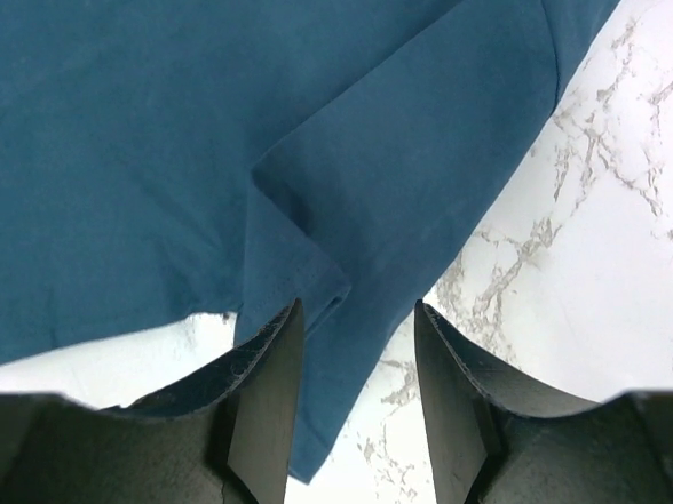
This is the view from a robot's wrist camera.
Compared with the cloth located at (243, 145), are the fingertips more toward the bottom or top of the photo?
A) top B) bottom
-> B
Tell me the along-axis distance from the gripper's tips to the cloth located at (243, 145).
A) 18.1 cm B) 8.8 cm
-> B
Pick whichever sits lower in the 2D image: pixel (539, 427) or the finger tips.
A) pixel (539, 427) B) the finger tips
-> A
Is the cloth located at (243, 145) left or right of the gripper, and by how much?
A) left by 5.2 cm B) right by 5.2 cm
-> A
